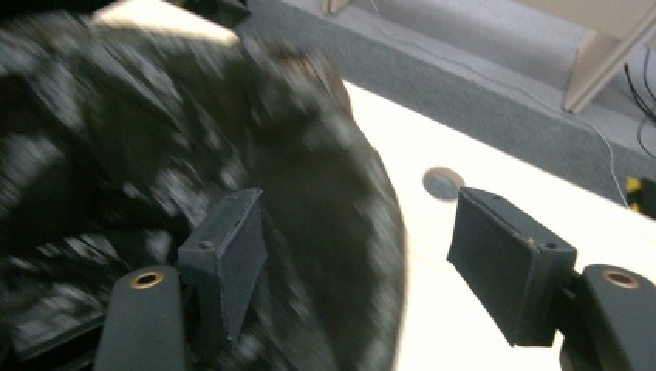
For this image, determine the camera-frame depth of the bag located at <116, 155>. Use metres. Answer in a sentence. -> The z-distance from the camera to the bag located at <116, 155> is 0.189 metres.
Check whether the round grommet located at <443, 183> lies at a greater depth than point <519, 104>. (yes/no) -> no
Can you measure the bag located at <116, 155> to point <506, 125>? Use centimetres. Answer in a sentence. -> A string stretched from the bag located at <116, 155> to point <506, 125> would measure 146.2 centimetres.
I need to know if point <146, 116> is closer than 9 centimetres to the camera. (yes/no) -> no
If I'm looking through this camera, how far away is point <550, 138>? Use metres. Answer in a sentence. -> The depth of point <550, 138> is 1.344 metres.
